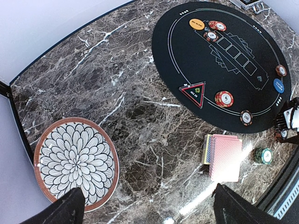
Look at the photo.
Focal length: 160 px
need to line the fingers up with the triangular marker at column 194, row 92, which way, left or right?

right

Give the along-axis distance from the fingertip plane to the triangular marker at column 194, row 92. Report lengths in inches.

11.6in

